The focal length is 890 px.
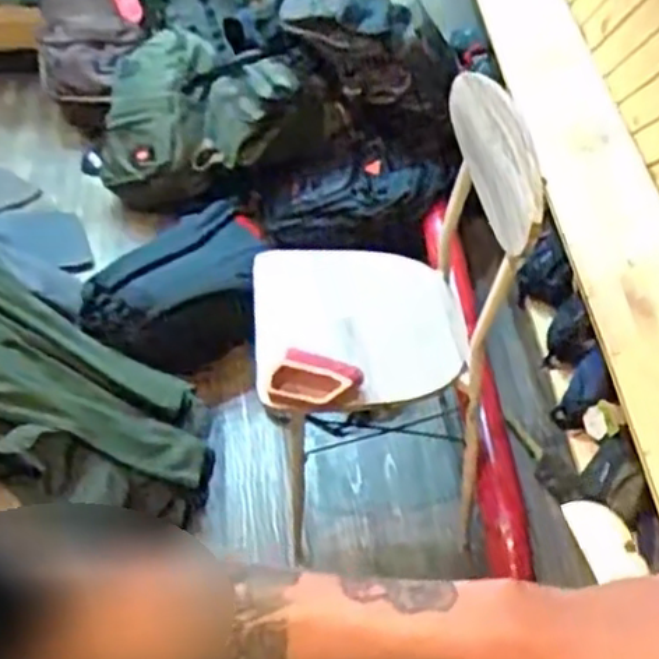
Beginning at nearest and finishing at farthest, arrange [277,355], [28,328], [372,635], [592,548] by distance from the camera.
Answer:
[372,635]
[592,548]
[277,355]
[28,328]

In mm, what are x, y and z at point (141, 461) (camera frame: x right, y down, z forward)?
(-365, 263, 1785)

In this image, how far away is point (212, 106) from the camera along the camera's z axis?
232.7 cm

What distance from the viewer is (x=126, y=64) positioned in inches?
100.89

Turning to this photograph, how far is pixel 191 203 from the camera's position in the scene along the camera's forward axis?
2.398m

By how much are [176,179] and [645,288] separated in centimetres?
136.5

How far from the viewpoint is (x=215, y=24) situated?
8.820 ft

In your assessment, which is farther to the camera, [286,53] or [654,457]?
[286,53]

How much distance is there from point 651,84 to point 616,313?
0.454 meters

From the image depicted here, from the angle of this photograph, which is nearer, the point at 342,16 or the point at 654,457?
the point at 654,457

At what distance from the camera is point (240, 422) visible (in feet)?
6.343

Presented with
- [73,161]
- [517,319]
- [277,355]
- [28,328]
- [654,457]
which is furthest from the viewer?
[73,161]

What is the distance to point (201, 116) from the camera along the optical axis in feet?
7.636

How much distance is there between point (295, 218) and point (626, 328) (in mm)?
1091

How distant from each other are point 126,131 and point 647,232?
4.797 ft

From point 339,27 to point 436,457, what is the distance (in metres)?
1.041

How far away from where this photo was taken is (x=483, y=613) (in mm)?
392

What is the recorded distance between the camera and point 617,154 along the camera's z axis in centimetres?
158.9

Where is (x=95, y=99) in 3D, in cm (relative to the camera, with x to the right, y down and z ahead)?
(-63.7, -62.6, 267.1)

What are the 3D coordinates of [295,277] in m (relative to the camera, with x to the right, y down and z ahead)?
(-0.059, -0.094, 1.707)

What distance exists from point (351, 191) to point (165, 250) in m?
0.459

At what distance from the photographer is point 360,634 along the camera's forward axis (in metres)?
0.399

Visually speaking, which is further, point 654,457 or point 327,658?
point 654,457
